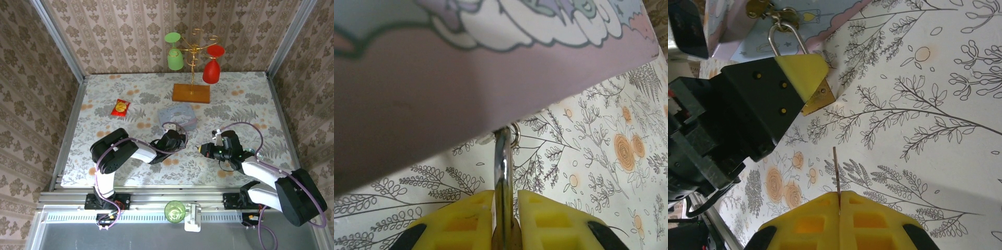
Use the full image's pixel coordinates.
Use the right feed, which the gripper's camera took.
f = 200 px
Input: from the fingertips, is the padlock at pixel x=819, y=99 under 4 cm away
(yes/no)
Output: no
